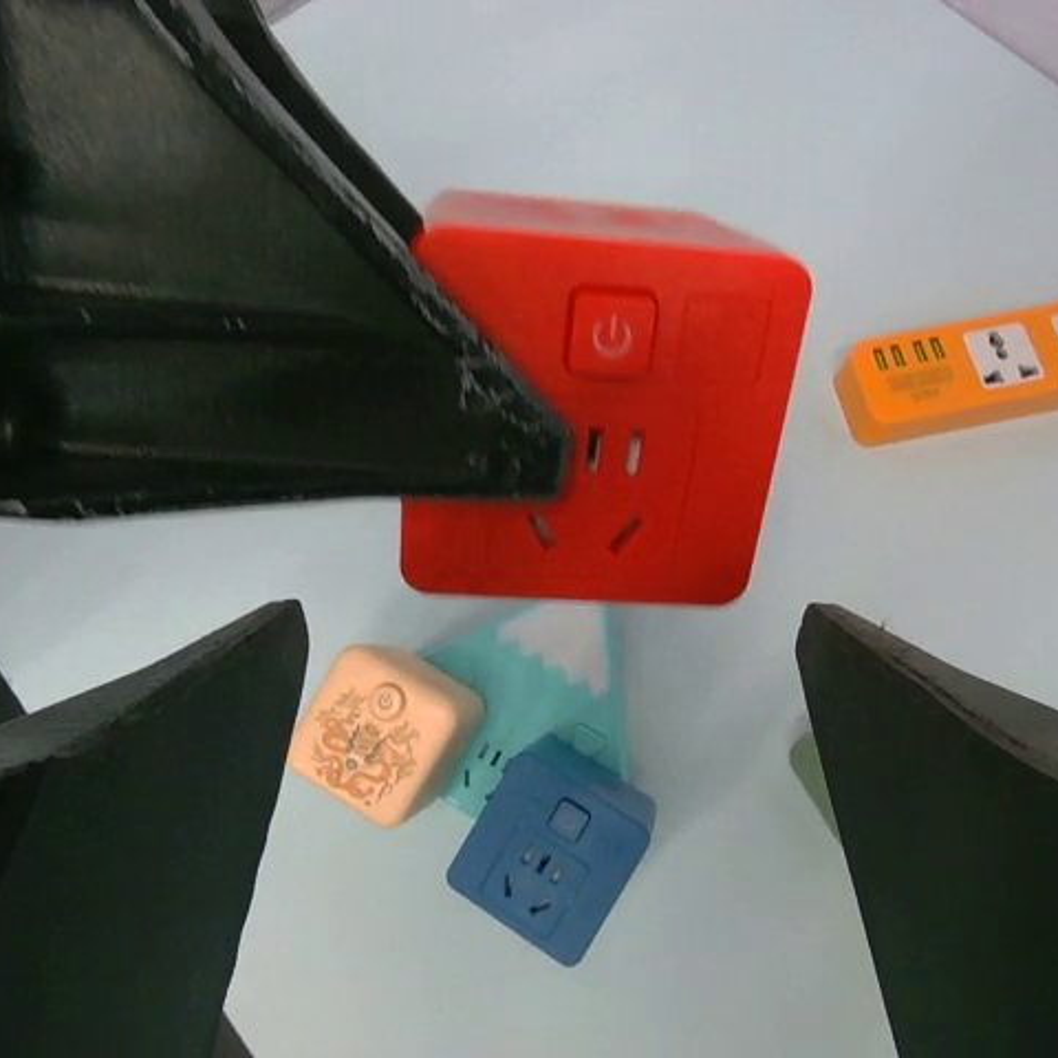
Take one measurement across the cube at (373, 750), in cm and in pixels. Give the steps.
True size ~ 6.2 cm
Opposite edges: (344, 798), (428, 663)
Apparent size = sqrt((428 - 344)**2 + (798 - 663)**2) = 159 px
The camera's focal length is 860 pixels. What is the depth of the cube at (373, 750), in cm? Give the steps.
Depth = focal length * true size / apparent size = 860 * 6.2 / 159 = 33.5 cm
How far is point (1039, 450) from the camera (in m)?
0.47
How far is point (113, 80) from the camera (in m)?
0.09
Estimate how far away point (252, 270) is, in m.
0.10
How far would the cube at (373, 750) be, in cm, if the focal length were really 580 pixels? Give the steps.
Depth = focal length * true size / apparent size = 580 * 6.2 / 159 = 22.6 cm
